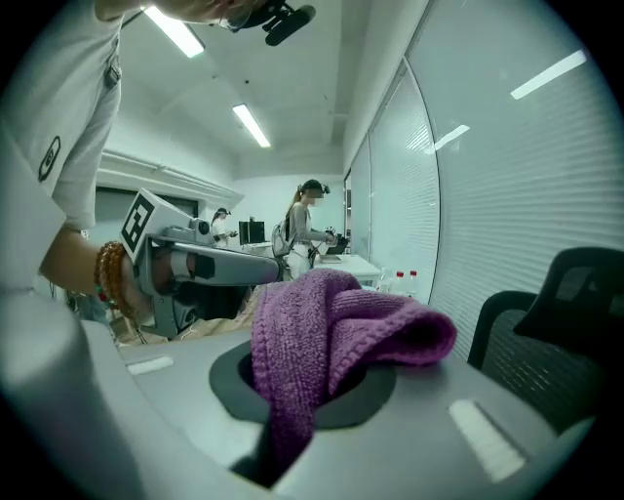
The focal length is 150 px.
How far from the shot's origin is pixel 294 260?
151.0 centimetres

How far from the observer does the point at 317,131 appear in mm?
3110

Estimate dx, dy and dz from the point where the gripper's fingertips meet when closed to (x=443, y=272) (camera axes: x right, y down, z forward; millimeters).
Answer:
(713, 96, 503)

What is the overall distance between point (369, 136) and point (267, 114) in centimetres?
222.4

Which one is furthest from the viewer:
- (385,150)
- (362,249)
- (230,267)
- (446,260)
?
(362,249)

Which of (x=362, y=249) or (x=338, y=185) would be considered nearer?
(x=362, y=249)

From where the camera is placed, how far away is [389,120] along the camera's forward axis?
3.420 ft

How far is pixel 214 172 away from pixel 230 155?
0.92 meters

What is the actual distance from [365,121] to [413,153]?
4.400ft

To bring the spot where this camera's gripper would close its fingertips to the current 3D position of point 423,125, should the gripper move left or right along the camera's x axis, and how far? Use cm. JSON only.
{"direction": "right", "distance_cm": 72.2}

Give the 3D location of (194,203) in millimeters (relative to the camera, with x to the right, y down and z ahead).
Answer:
(-2977, -1065, 3196)

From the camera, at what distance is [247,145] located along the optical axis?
349.8cm

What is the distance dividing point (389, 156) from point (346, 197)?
2.75 m

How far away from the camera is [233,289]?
0.16 metres

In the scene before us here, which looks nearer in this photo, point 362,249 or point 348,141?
point 362,249

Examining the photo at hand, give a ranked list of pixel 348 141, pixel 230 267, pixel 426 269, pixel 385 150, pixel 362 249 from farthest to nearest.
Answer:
1. pixel 348 141
2. pixel 362 249
3. pixel 385 150
4. pixel 426 269
5. pixel 230 267

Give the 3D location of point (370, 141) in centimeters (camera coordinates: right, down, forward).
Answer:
(81.3, -135.4, 161.2)

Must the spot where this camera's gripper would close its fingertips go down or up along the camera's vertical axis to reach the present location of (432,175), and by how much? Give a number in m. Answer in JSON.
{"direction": "up", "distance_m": 0.451}

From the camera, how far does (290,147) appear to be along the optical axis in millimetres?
3879

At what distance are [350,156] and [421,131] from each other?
7.771 ft

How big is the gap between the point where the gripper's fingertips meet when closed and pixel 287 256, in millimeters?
1487

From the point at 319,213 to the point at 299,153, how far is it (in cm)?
185.8

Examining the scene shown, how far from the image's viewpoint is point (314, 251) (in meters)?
1.56

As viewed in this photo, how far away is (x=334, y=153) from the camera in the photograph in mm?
3810

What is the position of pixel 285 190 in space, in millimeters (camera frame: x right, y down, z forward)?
(-676, -1529, 4030)

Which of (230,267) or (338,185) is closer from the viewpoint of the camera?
(230,267)

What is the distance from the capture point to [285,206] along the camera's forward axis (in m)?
4.06
